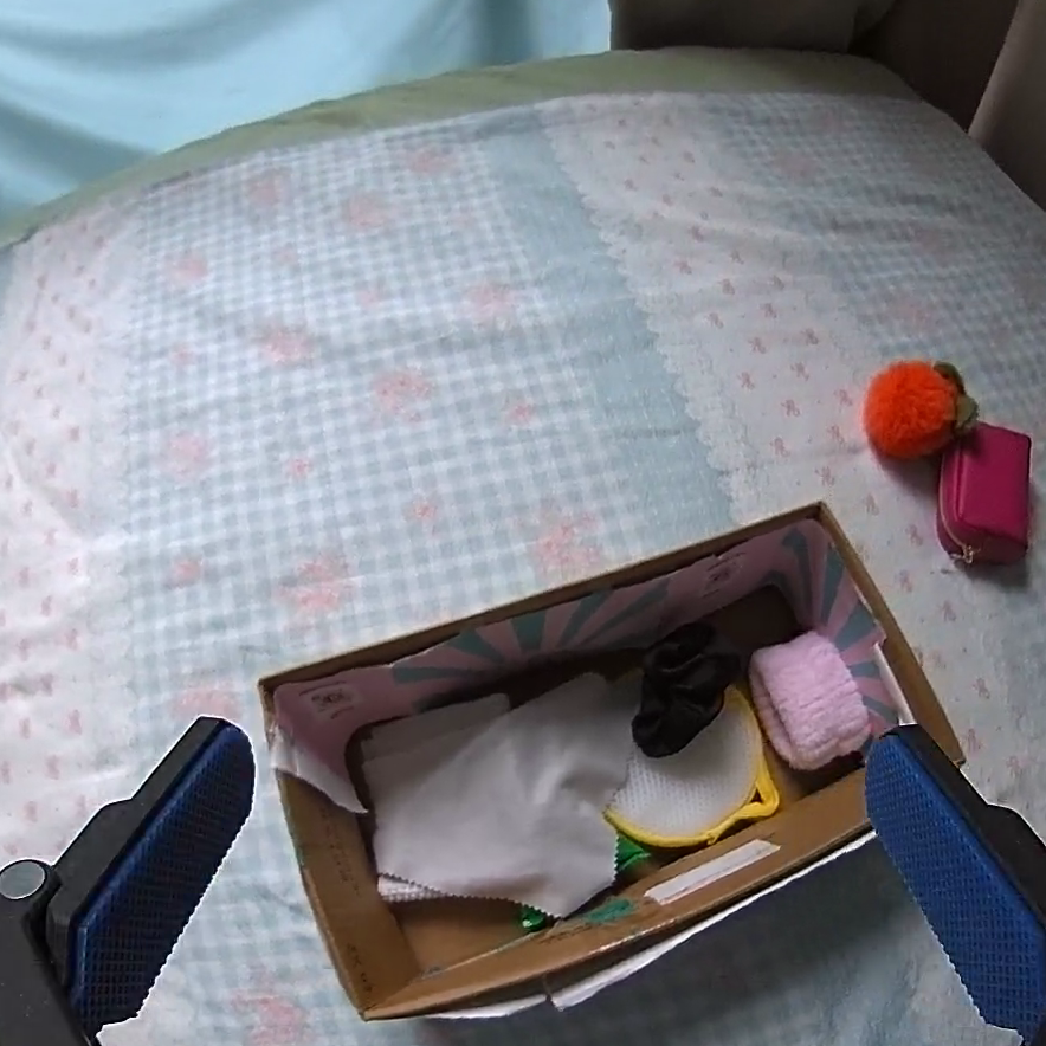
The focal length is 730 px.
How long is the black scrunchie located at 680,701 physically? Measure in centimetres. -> 7.7
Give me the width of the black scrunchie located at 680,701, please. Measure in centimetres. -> 5.2
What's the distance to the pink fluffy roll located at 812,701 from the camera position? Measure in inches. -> 15.2
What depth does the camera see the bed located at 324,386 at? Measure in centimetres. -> 53.1
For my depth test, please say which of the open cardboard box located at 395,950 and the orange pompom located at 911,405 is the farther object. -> orange pompom
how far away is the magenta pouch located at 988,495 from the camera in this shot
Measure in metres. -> 0.460
